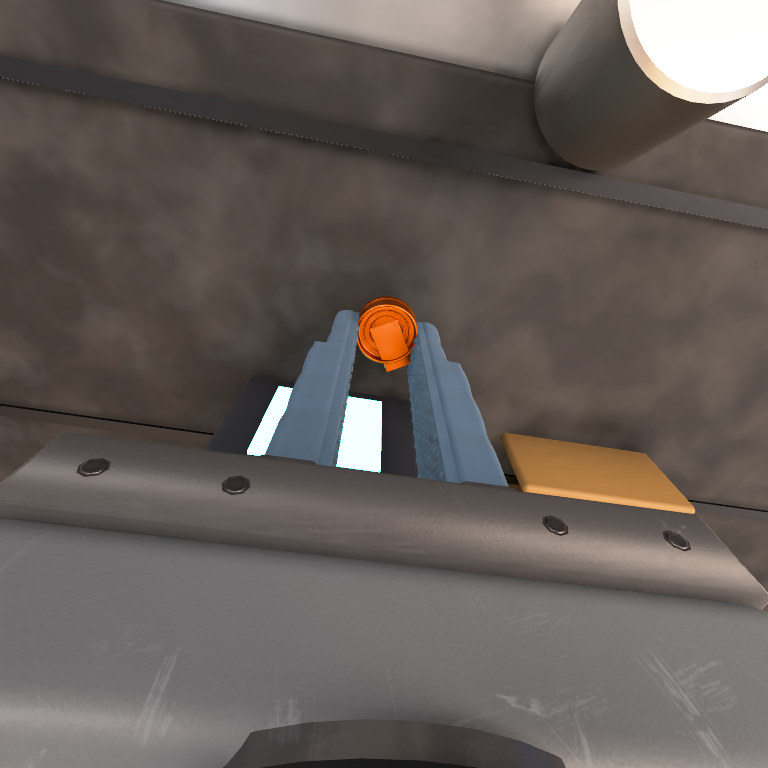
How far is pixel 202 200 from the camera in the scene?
0.642 ft

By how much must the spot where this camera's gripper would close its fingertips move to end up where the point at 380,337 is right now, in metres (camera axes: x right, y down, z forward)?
(-0.002, 0.001, -0.015)

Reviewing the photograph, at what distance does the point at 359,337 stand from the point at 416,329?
2.8 cm

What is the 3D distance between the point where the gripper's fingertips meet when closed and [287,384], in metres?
0.07

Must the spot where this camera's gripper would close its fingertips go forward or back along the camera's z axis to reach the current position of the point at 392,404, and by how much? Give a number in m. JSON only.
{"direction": "forward", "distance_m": 0.033}

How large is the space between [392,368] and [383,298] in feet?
0.11

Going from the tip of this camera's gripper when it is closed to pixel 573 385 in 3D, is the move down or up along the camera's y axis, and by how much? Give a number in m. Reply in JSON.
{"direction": "down", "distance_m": 0.024}

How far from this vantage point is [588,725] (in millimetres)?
46

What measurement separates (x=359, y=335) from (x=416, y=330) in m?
0.03

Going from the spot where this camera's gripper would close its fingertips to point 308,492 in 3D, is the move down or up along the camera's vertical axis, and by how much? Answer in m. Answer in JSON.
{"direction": "down", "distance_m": 0.043}

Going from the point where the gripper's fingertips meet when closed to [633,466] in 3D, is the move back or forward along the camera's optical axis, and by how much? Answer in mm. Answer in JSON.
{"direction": "forward", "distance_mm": 43}

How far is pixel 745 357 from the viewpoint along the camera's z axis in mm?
233

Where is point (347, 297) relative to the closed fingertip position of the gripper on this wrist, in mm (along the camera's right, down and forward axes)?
(-20, -23, 11)

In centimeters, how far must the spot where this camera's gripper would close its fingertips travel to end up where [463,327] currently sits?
4.9

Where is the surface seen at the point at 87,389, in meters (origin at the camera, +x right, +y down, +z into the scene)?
(-0.180, 0.003, 0.245)

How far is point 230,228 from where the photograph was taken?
0.20 metres

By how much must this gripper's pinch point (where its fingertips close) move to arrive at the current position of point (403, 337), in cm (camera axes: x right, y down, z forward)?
(0.9, 0.1, -1.5)

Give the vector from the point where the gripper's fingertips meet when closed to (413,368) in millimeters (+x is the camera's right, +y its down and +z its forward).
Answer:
(13, 16, -23)

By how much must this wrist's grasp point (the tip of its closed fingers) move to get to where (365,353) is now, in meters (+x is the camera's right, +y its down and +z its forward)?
(-0.009, 0.009, -0.013)

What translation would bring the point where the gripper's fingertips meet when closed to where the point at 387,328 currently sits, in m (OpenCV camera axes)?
(0.002, -0.003, -0.017)
